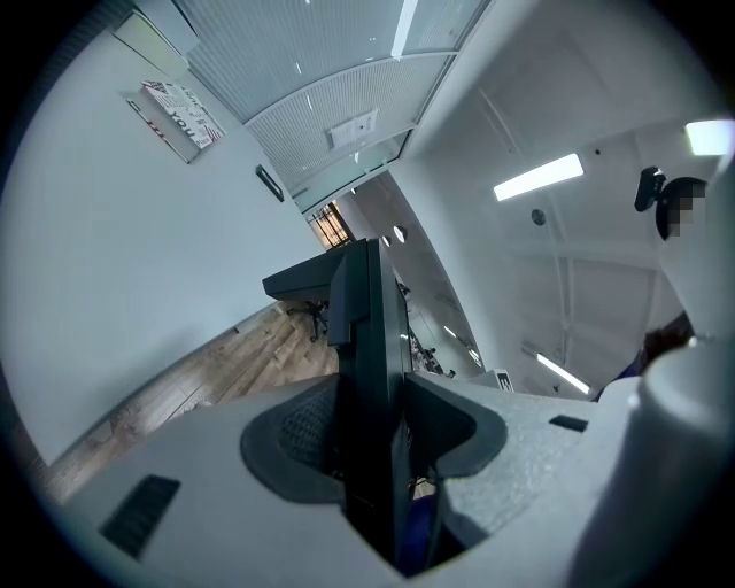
Question: What depth would a depth sensor at the camera report for point (358, 160)? (Unit: m)
Answer: Point (358, 160) sits 2.0 m from the camera.

Question: Which one is closer up, point (428, 299) or point (227, 165)?
Answer: Comparing point (428, 299) with point (227, 165), the nearer to the camera is point (227, 165).

Question: Work out how far point (442, 161) is from the camera's viewpoint. (Unit: m)
Answer: From the viewpoint of this photo, point (442, 161) is 2.6 m away.

Question: Is point (291, 255) or is point (432, 225) the farther one from the camera?
Answer: Between point (291, 255) and point (432, 225), the one lying at greater depth is point (432, 225).

Question: How far do you reckon point (227, 165) is from point (432, 225)? (Unit: m)
Answer: Between point (227, 165) and point (432, 225), the distance is 3.1 m.

Question: Taking depth into account, what's the distance between point (358, 160) and point (291, 255)? (Unit: m)
Answer: The direct distance between point (358, 160) and point (291, 255) works out to 2.3 m.

Question: Camera distance of point (528, 315)? (Unit: m)
Answer: The picture puts point (528, 315) at a depth of 3.4 m.

Question: If I drew a straight line from point (528, 315) to point (428, 299), how long would it be? (Unit: m)
Answer: distance from point (528, 315) to point (428, 299) is roughly 2.8 m

